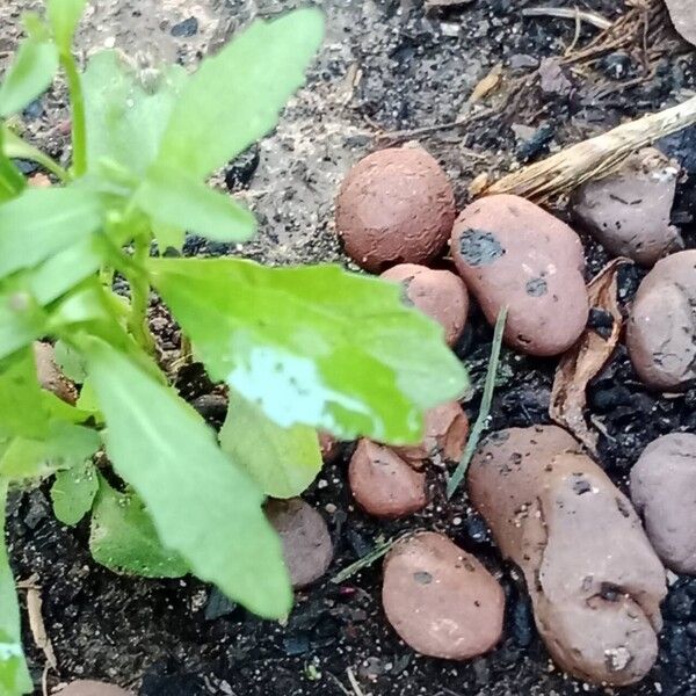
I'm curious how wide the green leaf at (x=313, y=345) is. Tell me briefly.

Just about 1.6 centimeters.

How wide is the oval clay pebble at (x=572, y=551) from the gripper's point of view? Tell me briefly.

About 1.5 centimeters.

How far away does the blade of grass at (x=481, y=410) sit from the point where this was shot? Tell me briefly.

Maybe 20.7 centimeters.

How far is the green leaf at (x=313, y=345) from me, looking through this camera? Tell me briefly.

About 15.1 centimeters from the camera.

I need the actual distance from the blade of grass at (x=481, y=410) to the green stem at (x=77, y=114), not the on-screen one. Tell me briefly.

Around 6.8 centimeters.

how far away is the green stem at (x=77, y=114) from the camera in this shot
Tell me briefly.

Estimated at 16.6 centimeters.

